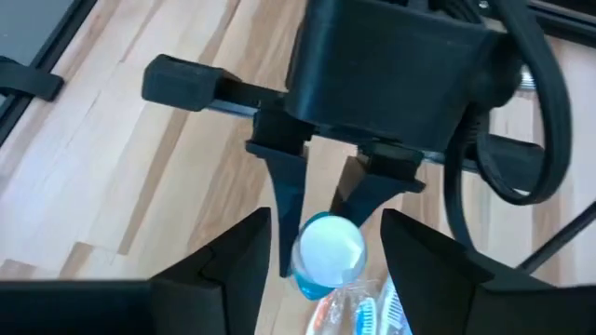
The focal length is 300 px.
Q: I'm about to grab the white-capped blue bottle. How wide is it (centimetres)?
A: About 2.7 centimetres across.
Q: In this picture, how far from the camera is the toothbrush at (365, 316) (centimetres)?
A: It's about 22.9 centimetres away.
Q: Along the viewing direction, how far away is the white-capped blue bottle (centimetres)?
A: Depth: 9.8 centimetres.
